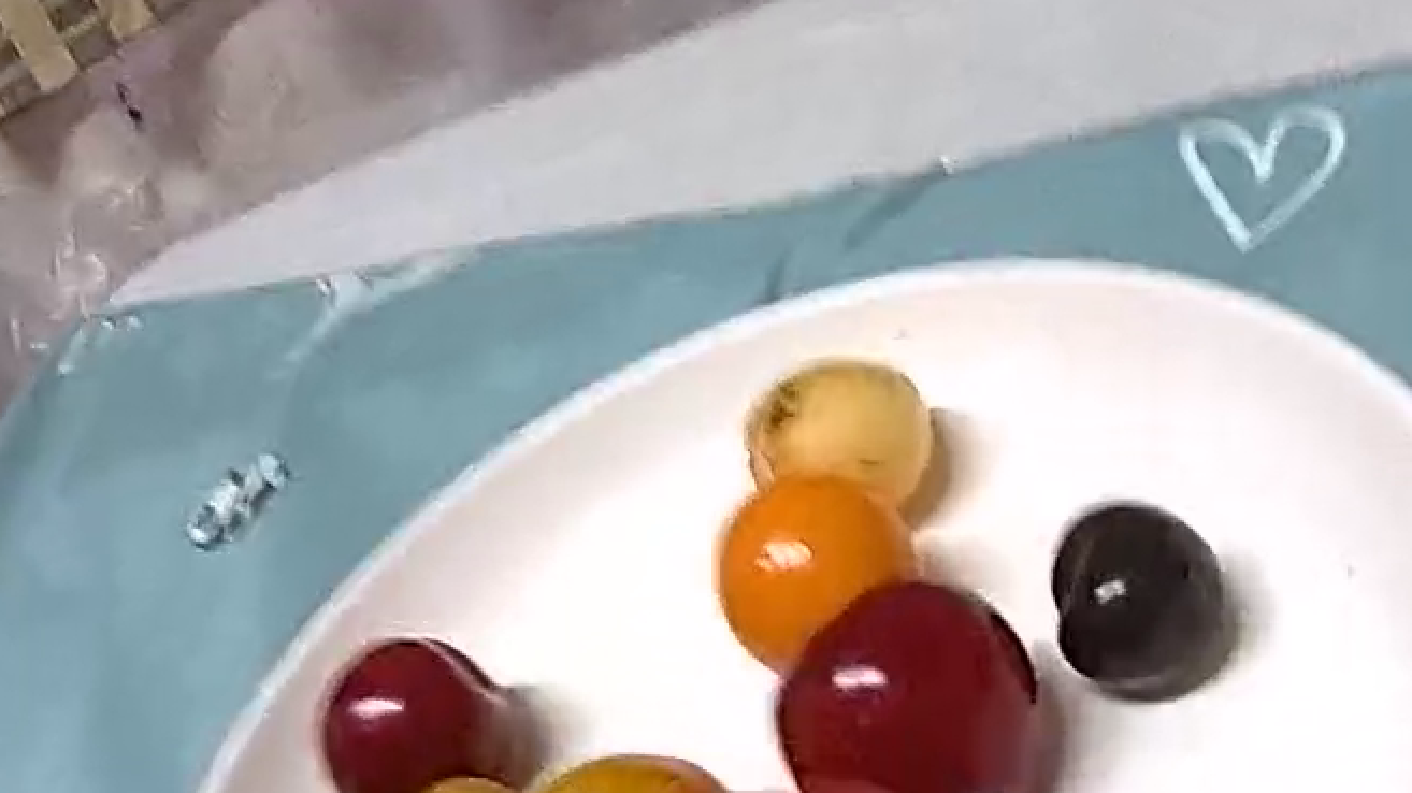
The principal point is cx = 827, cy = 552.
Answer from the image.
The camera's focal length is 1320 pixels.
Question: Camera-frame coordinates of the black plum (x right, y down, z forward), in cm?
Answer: (5.2, 1.4, 20.5)

